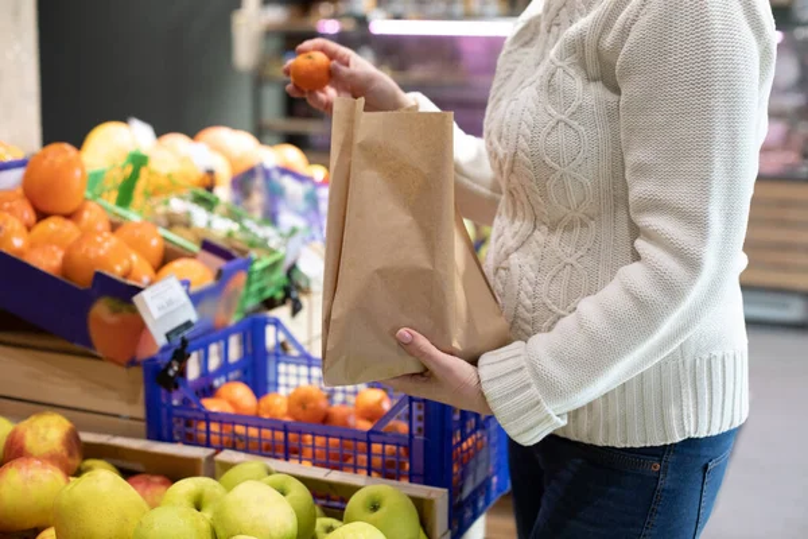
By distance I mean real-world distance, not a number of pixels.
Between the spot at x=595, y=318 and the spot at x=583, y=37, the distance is 0.3m.
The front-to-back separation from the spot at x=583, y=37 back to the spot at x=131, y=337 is 0.4m.
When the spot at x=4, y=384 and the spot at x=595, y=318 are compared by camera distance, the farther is the spot at x=4, y=384.
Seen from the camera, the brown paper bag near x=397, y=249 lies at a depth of 1.8m.
